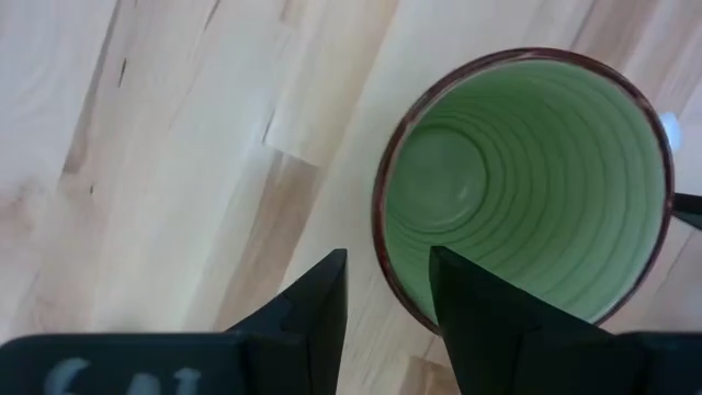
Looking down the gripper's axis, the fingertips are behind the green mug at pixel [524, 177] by 6.3 cm.
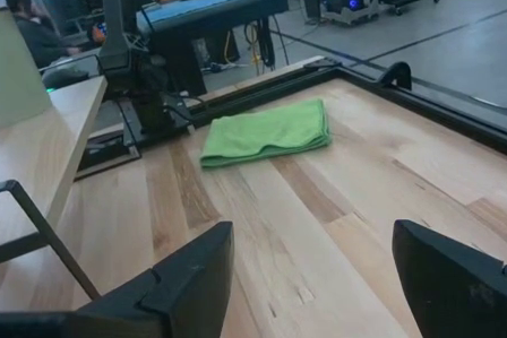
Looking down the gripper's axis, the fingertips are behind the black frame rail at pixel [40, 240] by 9.3 cm.
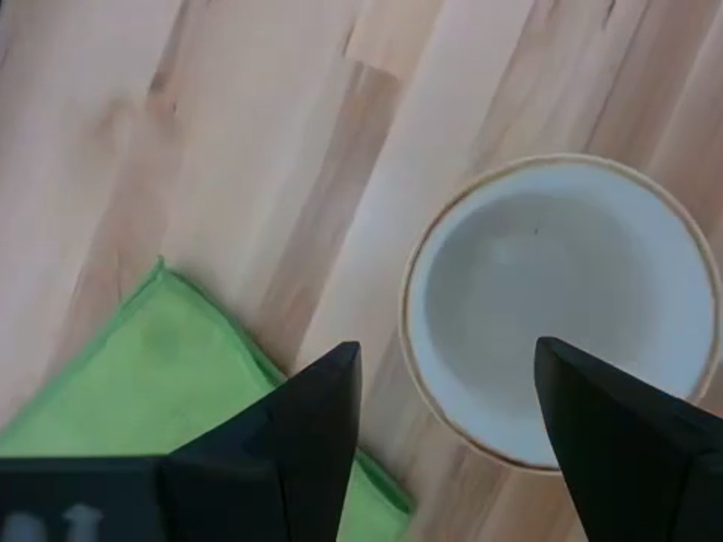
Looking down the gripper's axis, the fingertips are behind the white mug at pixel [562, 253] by 14.9 cm.
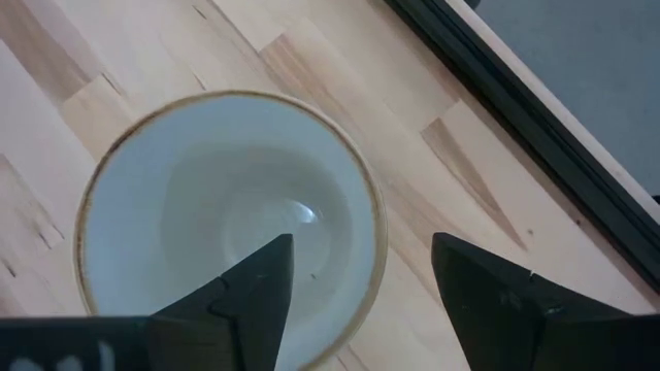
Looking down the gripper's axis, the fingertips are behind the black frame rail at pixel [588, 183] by 10.8 cm.
